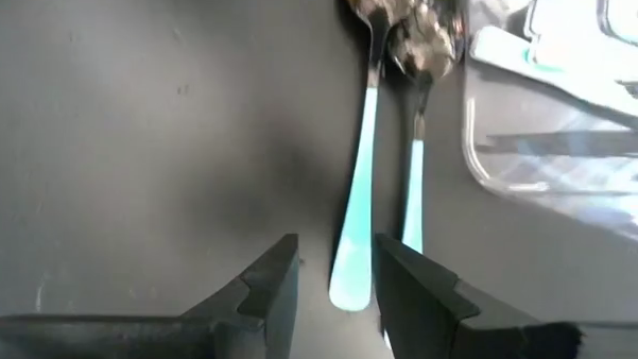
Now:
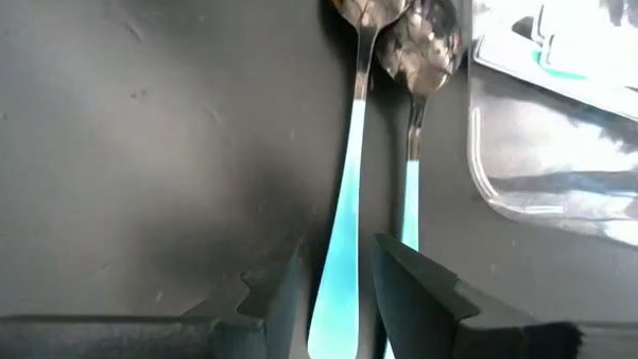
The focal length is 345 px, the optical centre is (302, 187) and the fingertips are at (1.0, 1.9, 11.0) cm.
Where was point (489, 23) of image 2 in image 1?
[485, 22]
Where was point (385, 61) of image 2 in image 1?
[395, 52]
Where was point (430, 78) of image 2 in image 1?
[435, 63]
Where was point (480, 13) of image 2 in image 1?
[477, 11]
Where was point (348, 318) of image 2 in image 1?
[363, 270]
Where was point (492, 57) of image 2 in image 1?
[484, 56]
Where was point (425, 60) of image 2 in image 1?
[430, 47]
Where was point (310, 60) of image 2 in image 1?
[329, 53]
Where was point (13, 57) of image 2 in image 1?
[77, 62]
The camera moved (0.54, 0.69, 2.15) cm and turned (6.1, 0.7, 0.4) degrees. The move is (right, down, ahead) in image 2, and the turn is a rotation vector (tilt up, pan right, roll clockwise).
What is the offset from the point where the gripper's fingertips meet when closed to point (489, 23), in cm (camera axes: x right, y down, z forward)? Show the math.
In image 1: (485, 22)
Lens distortion: small
Corrected for the turn = (485, 22) rotated by (-6.1, -0.7, -0.4) degrees = (471, 65)
Parallax in y = 65 - 23 = 42 px
Pixels from centre = 65 - 187 = -122 px
Depth = (focal length * move down - pixels from centre * move ahead) / parallax = (345 * 0.69 - (-122) * 2.15) / 42 = (238.05 - (-262.3)) / 42 = 500.35 / 42 = 11.9 cm
Right of the camera ≈ 6.6 cm
Down from the camera ≈ -5.7 cm
From the fingertips = (right, down, depth) - fingertips = (6.6, -5.7, 11.9) - (1.0, 1.9, 11.0) = (5.6, -7.6, 0.9) cm
Would closing now pinch that exact spot? no
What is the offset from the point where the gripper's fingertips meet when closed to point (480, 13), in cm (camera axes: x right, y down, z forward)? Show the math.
In image 1: (477, 11)
Lens distortion: small
Corrected for the turn = (477, 11) rotated by (-6.1, -0.7, -0.4) degrees = (463, 55)
Parallax in y = 55 - 13 = 42 px
Pixels from centre = 55 - 187 = -132 px
Depth = (focal length * move down - pixels from centre * move ahead) / parallax = (345 * 0.69 - (-132) * 2.15) / 42 = (238.05 - (-283.8)) / 42 = 521.85 / 42 = 12.4 cm
Right of the camera = (x - centre x) * depth / focal length = (480 - 302) * 12.4 / 345 = 6.4 cm
Down from the camera = (y - centre y) * depth / focal length = (13 - 187) * 12.4 / 345 = -6.3 cm
From the fingertips = (right, down, depth) - fingertips = (6.4, -6.3, 12.4) - (1.0, 1.9, 11.0) = (5.4, -8.2, 1.4) cm
Would closing now pinch that exact spot? no
